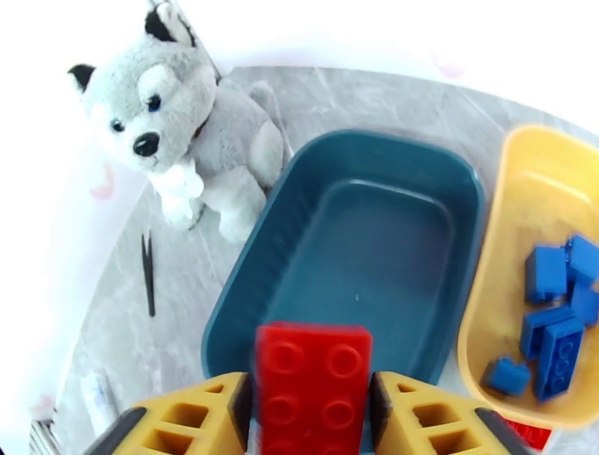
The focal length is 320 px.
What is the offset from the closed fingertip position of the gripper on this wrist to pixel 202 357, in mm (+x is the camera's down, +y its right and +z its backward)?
(45, -79, -119)

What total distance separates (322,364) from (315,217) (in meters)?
0.23

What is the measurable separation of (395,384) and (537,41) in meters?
0.37

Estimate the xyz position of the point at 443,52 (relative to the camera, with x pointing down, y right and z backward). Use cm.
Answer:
(-21.4, 16.6, -31.1)

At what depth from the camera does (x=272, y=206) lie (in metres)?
0.25

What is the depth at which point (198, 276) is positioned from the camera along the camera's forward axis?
1.050 ft

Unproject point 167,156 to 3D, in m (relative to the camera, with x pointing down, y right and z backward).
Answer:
(-0.052, -0.100, -0.206)

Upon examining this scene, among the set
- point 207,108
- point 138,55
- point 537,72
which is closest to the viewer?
point 138,55

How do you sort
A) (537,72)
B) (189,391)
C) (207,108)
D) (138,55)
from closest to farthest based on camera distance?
(189,391) → (138,55) → (207,108) → (537,72)

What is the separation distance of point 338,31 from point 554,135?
0.29 metres

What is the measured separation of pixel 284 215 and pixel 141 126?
14.0 centimetres

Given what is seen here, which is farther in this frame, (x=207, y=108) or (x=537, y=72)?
(x=537, y=72)

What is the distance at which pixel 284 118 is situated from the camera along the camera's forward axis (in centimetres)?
39.0

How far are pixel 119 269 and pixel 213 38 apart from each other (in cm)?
38.9

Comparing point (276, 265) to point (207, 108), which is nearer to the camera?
point (207, 108)

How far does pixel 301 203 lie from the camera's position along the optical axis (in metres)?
0.29

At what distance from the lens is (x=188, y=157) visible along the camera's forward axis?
0.800ft

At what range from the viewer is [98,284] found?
35.9 cm

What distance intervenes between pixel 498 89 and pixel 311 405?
405 millimetres

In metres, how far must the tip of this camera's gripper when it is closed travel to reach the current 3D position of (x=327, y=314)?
0.18

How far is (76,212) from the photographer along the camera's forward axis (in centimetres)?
36.8

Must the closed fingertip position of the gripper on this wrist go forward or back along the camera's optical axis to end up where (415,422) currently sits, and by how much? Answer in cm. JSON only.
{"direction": "back", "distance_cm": 3.0}

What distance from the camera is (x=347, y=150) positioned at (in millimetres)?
279

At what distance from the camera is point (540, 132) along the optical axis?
0.697ft

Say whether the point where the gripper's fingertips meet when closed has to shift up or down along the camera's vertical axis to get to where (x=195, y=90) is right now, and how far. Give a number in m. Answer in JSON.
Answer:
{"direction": "up", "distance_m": 0.151}

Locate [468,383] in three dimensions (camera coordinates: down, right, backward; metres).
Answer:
(0.094, 0.098, -0.155)

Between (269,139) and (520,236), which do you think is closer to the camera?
(520,236)
